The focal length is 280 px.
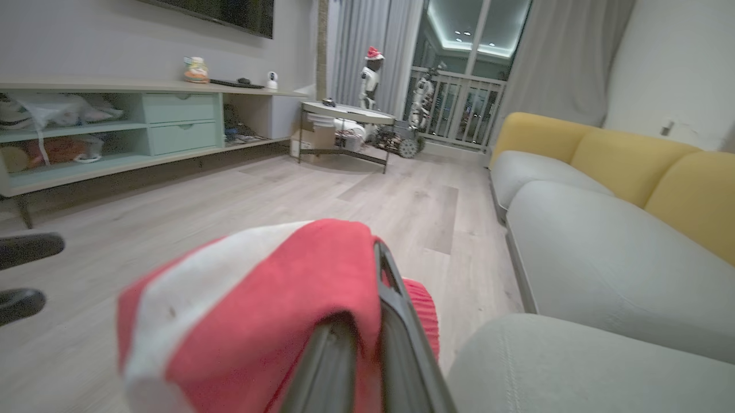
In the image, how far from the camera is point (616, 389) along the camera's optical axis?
1.147 feet

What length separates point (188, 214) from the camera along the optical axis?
1.331 meters

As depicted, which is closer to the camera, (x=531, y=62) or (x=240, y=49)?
(x=240, y=49)

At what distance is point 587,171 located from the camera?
2142 millimetres

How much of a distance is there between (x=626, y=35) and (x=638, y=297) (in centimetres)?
357.1

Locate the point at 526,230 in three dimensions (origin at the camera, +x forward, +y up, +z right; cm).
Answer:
(125.3, -10.3, 69.7)

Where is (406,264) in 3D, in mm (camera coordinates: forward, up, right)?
(1225, -248, 170)

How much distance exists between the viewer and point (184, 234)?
1.179m

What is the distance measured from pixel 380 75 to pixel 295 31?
3.647 feet

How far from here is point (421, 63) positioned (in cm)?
381.9

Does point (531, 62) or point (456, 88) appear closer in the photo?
point (531, 62)

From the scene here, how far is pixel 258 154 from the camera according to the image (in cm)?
244.2

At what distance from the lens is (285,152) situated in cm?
265.3

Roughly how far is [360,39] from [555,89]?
2.330m

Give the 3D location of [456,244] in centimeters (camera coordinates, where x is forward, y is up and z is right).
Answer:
(146.3, -19.4, 45.4)

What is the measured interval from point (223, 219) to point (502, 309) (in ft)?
4.066

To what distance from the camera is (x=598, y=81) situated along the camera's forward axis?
2819 millimetres

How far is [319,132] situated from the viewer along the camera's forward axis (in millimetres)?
2416

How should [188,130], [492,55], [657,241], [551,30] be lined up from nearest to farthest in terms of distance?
1. [657,241]
2. [188,130]
3. [551,30]
4. [492,55]

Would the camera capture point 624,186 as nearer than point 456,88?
Yes

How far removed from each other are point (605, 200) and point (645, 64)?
2078mm

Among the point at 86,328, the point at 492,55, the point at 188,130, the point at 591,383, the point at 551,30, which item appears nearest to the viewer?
the point at 591,383

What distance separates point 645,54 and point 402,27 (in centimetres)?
242.1
